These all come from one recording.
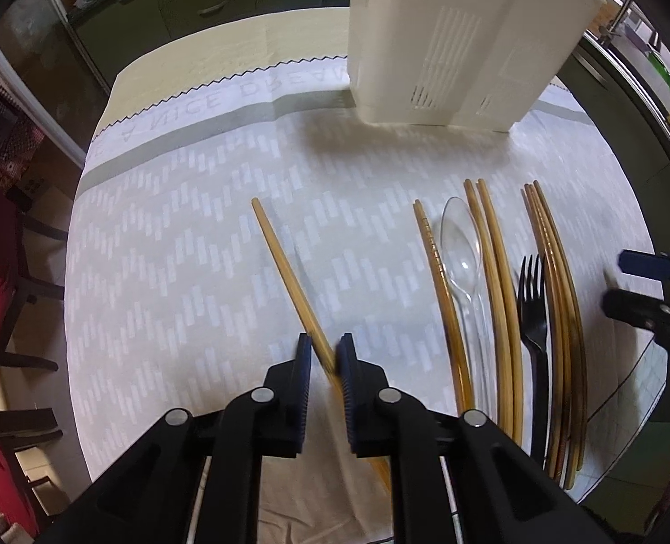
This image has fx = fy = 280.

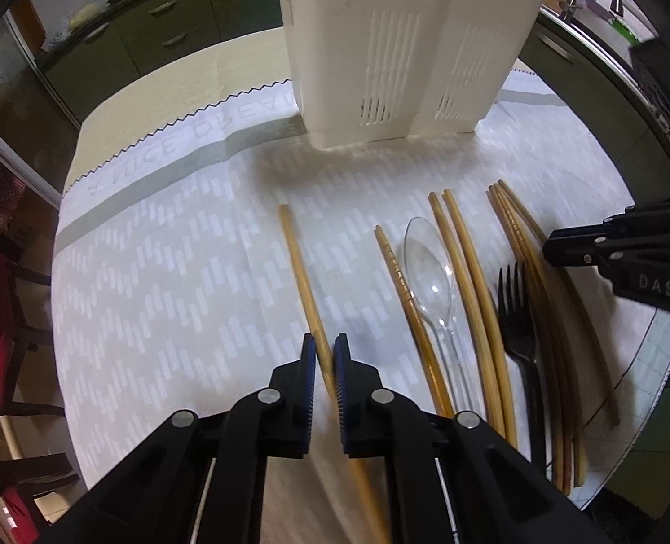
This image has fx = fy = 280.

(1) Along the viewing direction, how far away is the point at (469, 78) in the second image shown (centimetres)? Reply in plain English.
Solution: From where the picture was taken, the point at (469, 78) in the second image shown is about 12.2 centimetres away.
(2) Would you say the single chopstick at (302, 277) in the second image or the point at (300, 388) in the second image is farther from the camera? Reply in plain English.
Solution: Comparing the single chopstick at (302, 277) in the second image with the point at (300, 388) in the second image, the object at greater depth is the single chopstick at (302, 277) in the second image.
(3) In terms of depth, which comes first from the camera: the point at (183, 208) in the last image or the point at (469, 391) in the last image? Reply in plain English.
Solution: Of the point at (183, 208) in the last image and the point at (469, 391) in the last image, the one in front from the camera's view is the point at (469, 391) in the last image.
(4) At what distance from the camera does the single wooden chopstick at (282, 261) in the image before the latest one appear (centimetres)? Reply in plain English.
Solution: The distance from the camera to the single wooden chopstick at (282, 261) in the image before the latest one is 14.0 centimetres.
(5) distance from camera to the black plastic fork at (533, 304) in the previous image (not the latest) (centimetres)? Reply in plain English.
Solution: The camera sees the black plastic fork at (533, 304) in the previous image (not the latest) at a depth of 13.8 centimetres.
